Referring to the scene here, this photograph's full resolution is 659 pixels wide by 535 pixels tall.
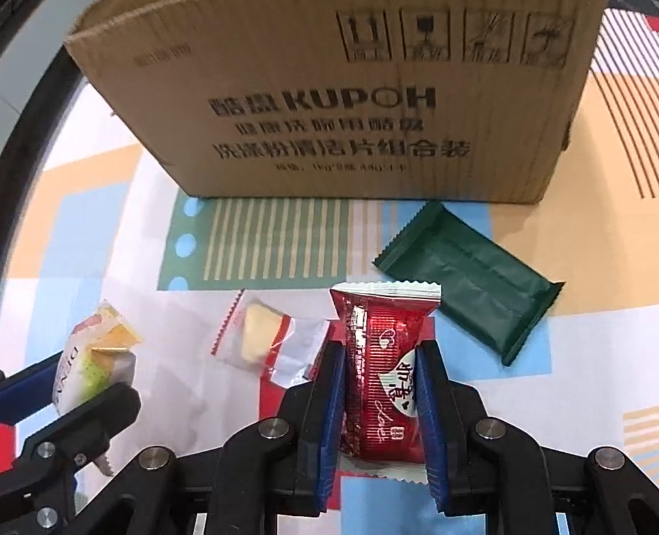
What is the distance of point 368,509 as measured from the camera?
18.0 cm

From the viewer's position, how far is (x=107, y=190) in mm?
314

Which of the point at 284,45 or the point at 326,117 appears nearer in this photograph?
the point at 284,45

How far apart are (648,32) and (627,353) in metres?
0.31

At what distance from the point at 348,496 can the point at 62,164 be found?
1.363ft

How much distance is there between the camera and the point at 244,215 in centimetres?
26.2

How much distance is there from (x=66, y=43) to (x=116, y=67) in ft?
0.11

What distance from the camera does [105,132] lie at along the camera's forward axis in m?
0.35

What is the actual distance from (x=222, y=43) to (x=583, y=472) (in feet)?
0.58

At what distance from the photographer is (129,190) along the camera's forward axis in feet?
1.00

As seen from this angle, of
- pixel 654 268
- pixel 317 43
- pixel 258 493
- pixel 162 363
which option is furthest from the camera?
pixel 162 363

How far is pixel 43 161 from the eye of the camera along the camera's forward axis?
1.11m

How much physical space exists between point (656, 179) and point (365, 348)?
9.19 inches

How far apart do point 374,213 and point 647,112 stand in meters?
0.23

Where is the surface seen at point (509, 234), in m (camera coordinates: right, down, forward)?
(0.102, -0.018, 0.212)

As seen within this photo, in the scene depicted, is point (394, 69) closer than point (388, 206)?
Yes

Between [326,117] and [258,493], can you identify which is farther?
[326,117]

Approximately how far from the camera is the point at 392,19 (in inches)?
4.51

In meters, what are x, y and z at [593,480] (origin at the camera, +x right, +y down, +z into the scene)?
(0.049, 0.043, 0.057)

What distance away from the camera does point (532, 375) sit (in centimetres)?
18.3

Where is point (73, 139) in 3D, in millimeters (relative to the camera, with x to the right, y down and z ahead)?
(-294, -136, 368)

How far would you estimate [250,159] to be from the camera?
213mm

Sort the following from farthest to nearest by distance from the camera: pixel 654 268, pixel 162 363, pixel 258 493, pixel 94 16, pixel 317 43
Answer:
pixel 162 363 → pixel 654 268 → pixel 94 16 → pixel 317 43 → pixel 258 493
